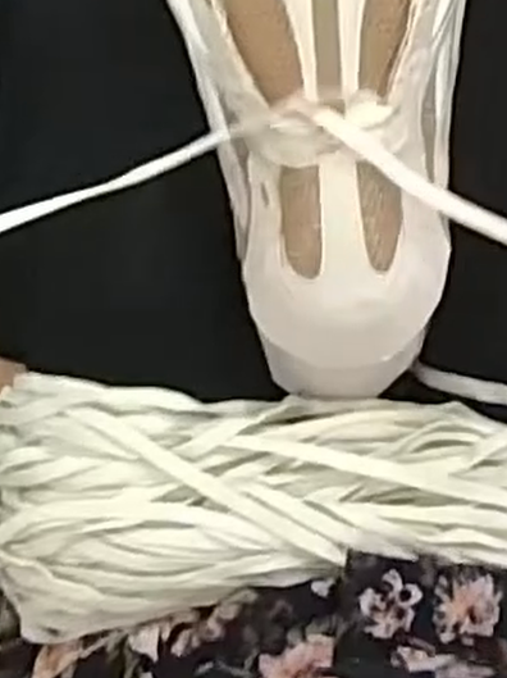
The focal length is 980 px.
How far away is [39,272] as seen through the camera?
1.594 ft

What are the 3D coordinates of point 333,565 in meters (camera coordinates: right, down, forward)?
(0.035, 0.098, 0.420)

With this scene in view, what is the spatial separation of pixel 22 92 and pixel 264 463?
0.197 m

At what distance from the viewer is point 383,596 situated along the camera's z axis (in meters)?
0.396

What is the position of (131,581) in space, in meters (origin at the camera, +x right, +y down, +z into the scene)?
(-0.053, 0.107, 0.439)

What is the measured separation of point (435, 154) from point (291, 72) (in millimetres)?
82

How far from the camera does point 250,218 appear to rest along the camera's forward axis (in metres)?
0.453

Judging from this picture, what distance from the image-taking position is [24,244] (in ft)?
1.632

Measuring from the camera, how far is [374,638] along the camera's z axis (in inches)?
15.51

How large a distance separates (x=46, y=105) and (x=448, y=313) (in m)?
0.219

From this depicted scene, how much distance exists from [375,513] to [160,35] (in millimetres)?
233

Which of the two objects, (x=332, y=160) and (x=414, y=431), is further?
(x=414, y=431)

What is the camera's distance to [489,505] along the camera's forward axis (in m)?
0.421

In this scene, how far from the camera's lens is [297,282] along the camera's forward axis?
42.6 cm

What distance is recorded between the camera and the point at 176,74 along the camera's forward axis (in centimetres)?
45.7

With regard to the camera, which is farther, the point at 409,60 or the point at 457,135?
the point at 457,135

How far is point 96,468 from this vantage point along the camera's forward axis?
0.450 meters

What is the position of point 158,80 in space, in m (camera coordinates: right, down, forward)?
(-0.042, -0.117, 0.457)

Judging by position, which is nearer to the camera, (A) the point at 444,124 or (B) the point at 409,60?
(B) the point at 409,60

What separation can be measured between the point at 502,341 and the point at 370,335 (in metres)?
0.106

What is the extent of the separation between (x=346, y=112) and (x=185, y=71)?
0.286 ft
